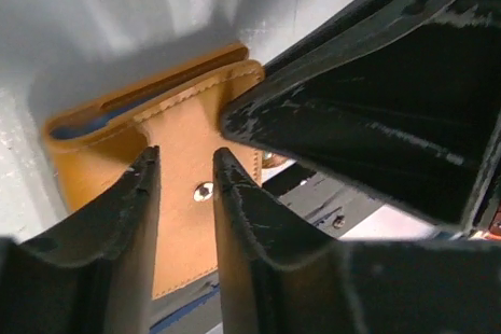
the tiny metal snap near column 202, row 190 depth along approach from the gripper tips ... 0.3 in
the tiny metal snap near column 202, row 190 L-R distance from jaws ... Right 0.2 in
